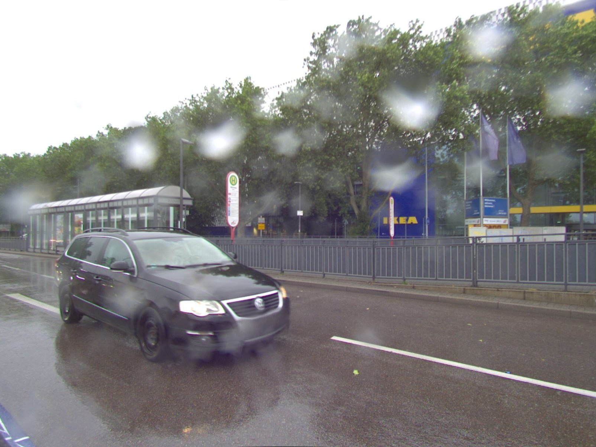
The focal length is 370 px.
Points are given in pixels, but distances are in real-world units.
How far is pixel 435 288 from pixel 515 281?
1.40 m

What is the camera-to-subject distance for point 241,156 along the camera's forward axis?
134 feet

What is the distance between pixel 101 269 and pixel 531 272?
22.9ft

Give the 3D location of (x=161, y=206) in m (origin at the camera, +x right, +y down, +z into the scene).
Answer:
(-6.52, -0.78, 17.55)

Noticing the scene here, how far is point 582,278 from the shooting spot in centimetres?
632

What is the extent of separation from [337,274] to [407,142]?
20.4 metres

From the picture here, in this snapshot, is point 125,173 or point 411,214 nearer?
point 125,173

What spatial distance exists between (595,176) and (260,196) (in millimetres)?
30948

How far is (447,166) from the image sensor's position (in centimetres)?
3583

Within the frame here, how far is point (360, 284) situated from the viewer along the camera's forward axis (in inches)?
334

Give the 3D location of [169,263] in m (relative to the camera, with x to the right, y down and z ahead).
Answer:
(-2.14, 0.64, 6.09)

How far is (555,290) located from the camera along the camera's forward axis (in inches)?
255

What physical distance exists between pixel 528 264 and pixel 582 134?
2951cm

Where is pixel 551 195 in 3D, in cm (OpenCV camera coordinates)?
(3192, -342, 4796)

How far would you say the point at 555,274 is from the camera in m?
6.52

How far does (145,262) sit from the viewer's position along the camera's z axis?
5.98 meters

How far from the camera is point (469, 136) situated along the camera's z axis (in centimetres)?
2747

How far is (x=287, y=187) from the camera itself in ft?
133

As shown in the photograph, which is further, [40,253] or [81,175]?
[81,175]

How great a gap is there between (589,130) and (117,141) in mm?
53543

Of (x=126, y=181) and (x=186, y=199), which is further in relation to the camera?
(x=126, y=181)

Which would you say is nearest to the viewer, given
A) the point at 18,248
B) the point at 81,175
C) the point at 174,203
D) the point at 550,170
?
the point at 174,203

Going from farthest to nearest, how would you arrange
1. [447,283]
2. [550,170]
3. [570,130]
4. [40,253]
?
[550,170], [570,130], [40,253], [447,283]
